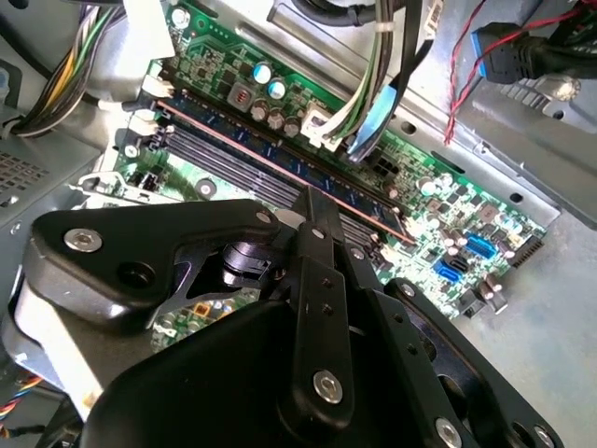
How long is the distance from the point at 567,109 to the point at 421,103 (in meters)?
0.08

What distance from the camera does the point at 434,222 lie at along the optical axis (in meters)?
0.22

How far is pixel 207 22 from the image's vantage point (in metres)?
0.17

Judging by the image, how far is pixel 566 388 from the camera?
184mm

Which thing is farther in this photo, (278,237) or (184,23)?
(184,23)

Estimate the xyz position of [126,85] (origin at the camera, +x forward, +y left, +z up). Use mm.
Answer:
(190, 89, 72)

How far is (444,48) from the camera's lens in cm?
18.3

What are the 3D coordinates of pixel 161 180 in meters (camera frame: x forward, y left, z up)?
(0.207, 0.076, 0.024)

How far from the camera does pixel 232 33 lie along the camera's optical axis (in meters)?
0.17

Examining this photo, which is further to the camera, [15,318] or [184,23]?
[184,23]

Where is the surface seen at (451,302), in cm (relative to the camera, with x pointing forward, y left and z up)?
(25.6, -10.7, -5.6)

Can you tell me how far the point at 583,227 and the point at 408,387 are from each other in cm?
20.5

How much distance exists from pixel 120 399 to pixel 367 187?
0.566 feet

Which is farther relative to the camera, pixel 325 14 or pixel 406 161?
pixel 406 161

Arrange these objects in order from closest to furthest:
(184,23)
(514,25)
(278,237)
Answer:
(278,237) < (514,25) < (184,23)

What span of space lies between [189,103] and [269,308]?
0.12 m

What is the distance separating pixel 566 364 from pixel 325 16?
212mm

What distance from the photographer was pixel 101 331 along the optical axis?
66 mm

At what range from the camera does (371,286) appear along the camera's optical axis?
0.11 m

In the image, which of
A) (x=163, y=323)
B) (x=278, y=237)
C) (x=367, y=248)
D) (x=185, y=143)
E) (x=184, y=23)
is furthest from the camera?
(x=163, y=323)

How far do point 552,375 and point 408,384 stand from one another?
174 millimetres

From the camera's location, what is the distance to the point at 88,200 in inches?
7.36

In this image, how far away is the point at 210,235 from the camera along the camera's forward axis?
0.09 metres
